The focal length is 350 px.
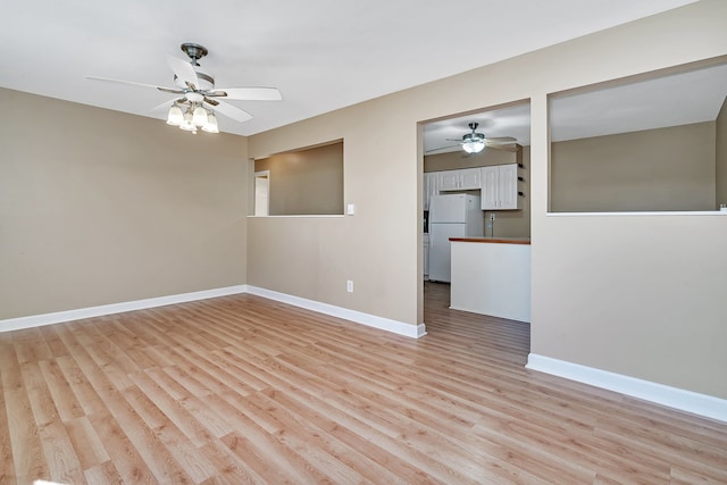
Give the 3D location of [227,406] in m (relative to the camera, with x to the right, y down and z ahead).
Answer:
(-0.84, 1.02, 2.15)

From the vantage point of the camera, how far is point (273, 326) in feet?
12.5

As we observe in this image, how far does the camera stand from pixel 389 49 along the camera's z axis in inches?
105

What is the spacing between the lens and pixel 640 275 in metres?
2.30

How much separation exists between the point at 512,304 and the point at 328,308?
2206mm

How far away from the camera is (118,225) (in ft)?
14.1

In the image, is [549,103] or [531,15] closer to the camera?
[531,15]

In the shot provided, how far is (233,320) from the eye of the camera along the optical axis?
4.00m

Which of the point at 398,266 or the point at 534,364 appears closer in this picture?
the point at 534,364

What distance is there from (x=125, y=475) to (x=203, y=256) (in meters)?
3.87

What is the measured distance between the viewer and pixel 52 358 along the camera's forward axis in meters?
2.88

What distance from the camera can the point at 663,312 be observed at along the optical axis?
2219mm

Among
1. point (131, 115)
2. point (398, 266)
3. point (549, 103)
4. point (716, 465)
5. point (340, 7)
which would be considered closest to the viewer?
point (716, 465)

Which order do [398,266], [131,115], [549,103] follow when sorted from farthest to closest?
[131,115], [398,266], [549,103]

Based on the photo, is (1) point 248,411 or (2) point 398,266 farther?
(2) point 398,266

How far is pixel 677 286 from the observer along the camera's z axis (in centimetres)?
218

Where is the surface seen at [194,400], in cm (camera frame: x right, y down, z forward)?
(-108, 101, 221)

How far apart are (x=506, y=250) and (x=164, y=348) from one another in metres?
3.74

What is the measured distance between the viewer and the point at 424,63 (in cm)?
289

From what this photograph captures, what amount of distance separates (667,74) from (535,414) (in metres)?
2.34

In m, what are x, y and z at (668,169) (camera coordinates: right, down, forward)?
(4.10, -0.98, 4.65)

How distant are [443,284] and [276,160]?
3.85 m

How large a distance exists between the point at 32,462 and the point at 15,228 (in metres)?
3.14
